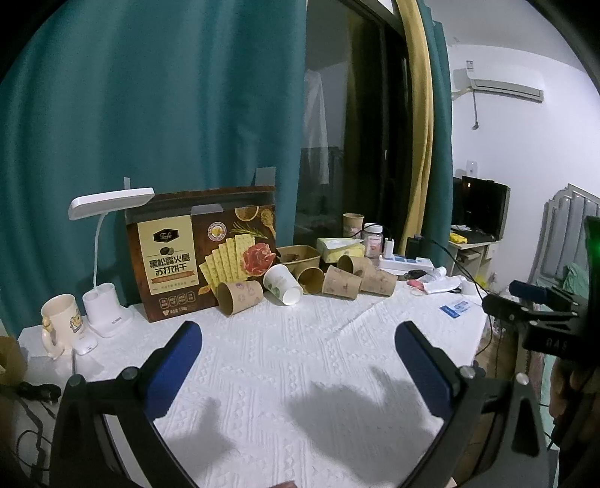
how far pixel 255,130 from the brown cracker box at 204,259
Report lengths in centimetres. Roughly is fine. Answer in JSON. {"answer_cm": 36}
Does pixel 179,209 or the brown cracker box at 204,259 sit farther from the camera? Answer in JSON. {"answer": "brown cracker box at 204,259"}
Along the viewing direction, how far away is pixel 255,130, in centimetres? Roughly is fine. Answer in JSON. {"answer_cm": 54}
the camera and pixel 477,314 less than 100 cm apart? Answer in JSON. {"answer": true}
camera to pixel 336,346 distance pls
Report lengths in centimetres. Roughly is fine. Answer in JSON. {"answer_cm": 40}
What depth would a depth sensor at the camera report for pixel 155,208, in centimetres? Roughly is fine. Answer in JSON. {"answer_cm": 37}
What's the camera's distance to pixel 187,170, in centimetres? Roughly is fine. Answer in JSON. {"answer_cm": 49}
